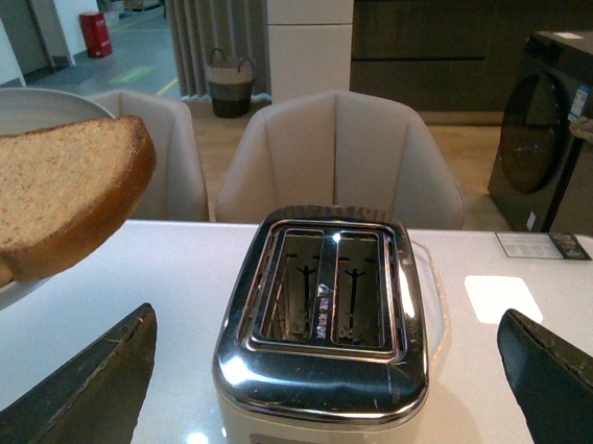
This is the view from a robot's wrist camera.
Pixel (47, 113) is it farther from camera than pixel (254, 165)? Write 1 for yes and 0 for no.
0
If you measured straight from pixel (98, 381) to pixel (525, 340) with a ruler, what would you get (inches)? Reply in plain English.
Around 3.4 inches.
Could you estimate how far pixel (98, 381) is from the camera (inches)? Reply in plain English.
That's 2.9 inches.
i need the depth for pixel (276, 397)
[inches] Reply in plain English.
About 9.9 inches.
At what distance from the camera does pixel (525, 340) appear (inches)? Reply in plain English.
That's 3.5 inches.
